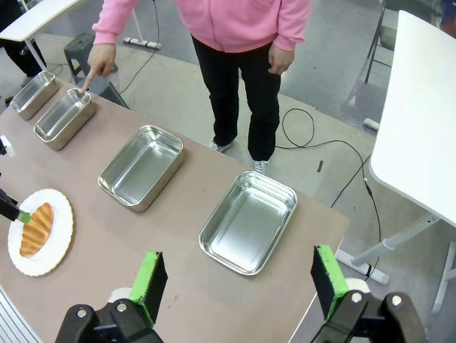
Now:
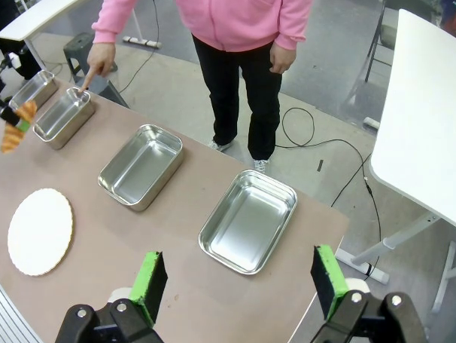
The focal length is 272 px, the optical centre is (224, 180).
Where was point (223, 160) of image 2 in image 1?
[223, 161]
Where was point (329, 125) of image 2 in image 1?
[329, 126]
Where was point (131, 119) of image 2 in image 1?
[131, 120]
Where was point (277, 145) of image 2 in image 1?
[277, 146]
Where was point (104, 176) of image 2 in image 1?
[105, 177]
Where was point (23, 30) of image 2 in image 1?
[24, 31]
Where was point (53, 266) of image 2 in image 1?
[54, 266]
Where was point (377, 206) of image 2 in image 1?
[377, 206]
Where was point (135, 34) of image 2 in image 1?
[135, 35]
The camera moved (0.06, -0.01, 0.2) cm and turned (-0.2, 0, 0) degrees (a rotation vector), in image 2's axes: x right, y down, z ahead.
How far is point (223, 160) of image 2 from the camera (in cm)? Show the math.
Same point in image 1: (223, 161)
Lens distortion: small
Corrected for the turn = (223, 161) rotated by (0.2, 0, 0) degrees = (223, 160)
Shift in x = 223 - 223 = 0 px, too small to triangulate
Depth ~ 61.4 cm
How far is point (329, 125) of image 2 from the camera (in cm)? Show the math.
Same point in image 1: (329, 126)
Lens distortion: too large to triangulate
Depth ~ 176.8 cm
